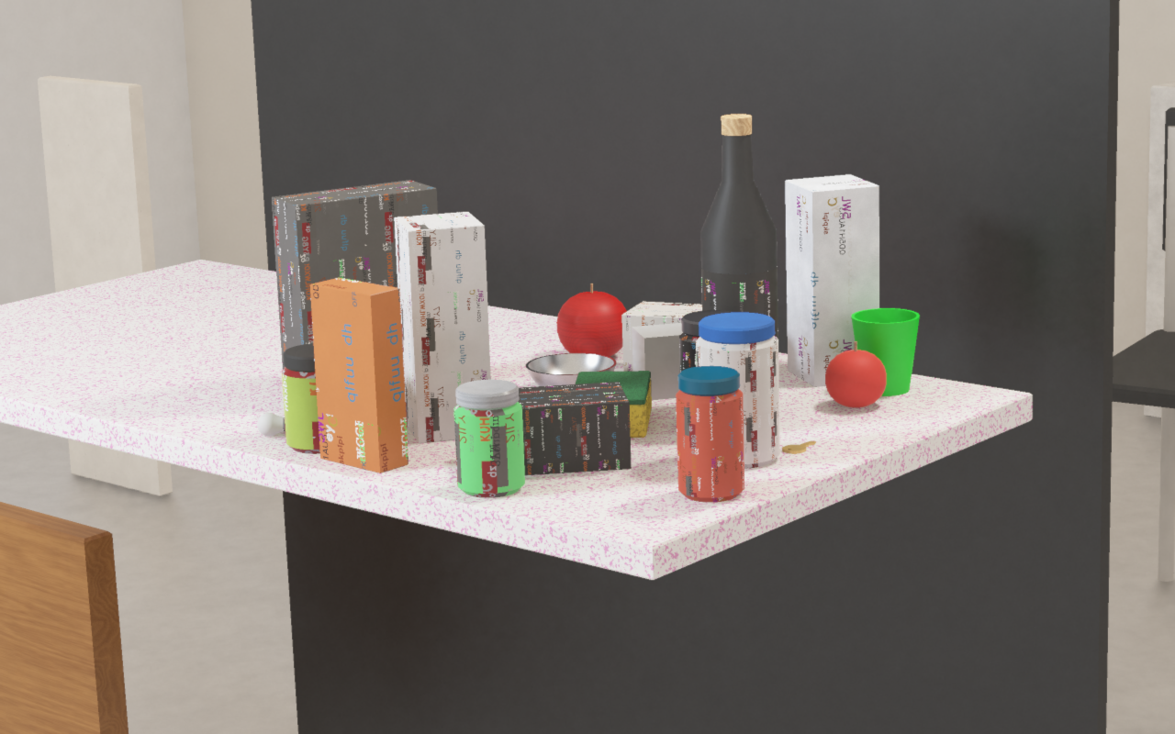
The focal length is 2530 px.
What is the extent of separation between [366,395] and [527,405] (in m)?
0.153

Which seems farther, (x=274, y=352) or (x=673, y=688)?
(x=673, y=688)

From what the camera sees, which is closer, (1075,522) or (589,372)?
(589,372)

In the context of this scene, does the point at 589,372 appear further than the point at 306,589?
No

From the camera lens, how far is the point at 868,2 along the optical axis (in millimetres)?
2783

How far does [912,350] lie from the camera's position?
8.522ft

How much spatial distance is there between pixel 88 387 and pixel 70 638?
680 millimetres

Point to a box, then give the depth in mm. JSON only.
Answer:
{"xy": [828, 267], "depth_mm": 2621}

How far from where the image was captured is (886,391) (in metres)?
2.600

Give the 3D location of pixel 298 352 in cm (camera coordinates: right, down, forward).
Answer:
(-28.1, -1.4, 245.6)

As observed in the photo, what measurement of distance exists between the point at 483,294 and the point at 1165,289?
223.9 cm

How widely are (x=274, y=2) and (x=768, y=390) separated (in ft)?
4.314

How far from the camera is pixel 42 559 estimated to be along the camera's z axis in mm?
3328

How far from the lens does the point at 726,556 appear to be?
10.120 feet

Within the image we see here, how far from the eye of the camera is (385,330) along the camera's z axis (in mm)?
2365

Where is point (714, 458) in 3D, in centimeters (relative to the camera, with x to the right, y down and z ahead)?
(11.3, 8.1, 224.8)

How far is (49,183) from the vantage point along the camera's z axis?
5.269 metres

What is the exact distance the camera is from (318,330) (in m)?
2.407
